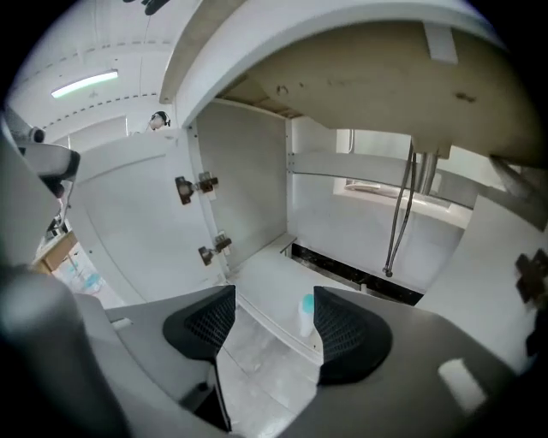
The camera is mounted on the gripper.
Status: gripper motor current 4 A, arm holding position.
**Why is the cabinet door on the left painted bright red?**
It isn't red; the cabinet door on the left is white.

**Under 90 centimetres from the camera, the spot at 306,215?**
yes

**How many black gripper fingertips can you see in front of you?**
I can see two black gripper fingertips.

**For my depth test, please say which of the cabinet floor at 266,275 and the spot at 319,215 is the farther object. Reply in plain English.**
The spot at 319,215 is the more distant one.

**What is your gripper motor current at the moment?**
My gripper motor current is 4 A.

**farther from camera: the spot at 251,145 than the spot at 306,130?**
no

**How far does the camera sit from the spot at 314,138? Reply in plain English.**
The camera is 45.5 centimetres from the spot at 314,138.

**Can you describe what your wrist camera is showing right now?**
I'm looking into an open white cabinet, with its door swung out on the left and some pipes or hoses hanging inside. My two dark gripper fingers are in the foreground, and a small bottle stands between them. The room behind the door has a lit ceiling light.

